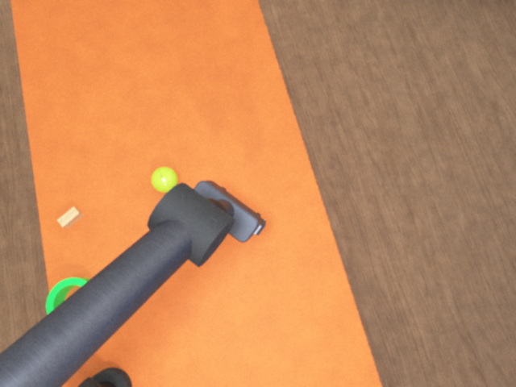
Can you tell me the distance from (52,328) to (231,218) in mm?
207

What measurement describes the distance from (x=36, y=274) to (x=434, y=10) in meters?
2.375

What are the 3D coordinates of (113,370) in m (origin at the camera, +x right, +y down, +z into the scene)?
(-0.311, 0.380, 0.755)

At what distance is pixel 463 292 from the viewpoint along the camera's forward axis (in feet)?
5.099

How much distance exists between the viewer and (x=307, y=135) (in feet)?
5.631

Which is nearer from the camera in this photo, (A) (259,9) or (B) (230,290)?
(B) (230,290)

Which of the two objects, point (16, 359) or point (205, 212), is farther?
point (205, 212)

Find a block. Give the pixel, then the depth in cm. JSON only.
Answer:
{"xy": [70, 218], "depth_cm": 83.1}

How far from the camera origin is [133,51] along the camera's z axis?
3.176ft

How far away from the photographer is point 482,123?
174.6 centimetres

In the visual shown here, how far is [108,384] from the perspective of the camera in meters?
0.725

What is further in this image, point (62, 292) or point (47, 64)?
point (47, 64)

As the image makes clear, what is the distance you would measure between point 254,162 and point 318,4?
140.8 centimetres

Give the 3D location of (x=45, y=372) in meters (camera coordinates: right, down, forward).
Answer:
(-0.167, 0.141, 0.276)

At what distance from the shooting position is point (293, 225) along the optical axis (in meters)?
0.862

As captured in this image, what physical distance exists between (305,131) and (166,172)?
40.51 inches

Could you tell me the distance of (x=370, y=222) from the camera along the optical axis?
1.620m

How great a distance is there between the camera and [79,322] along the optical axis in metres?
0.302
